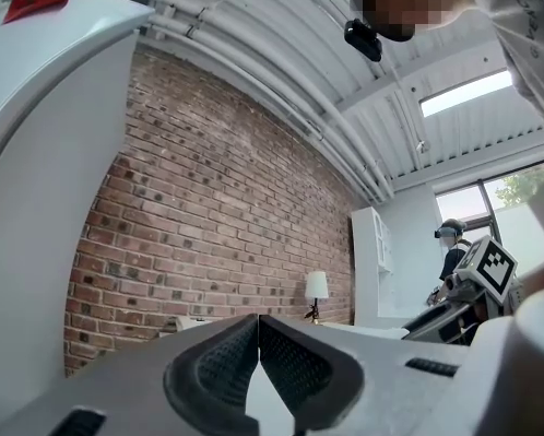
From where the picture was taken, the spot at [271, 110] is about 58.8in away.
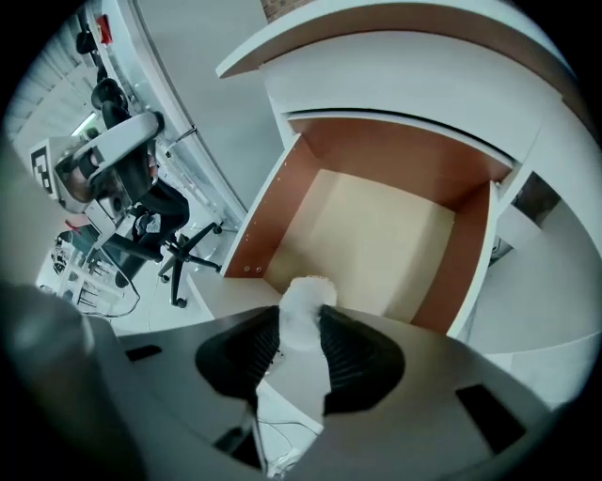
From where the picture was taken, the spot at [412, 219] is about 7.5in away.
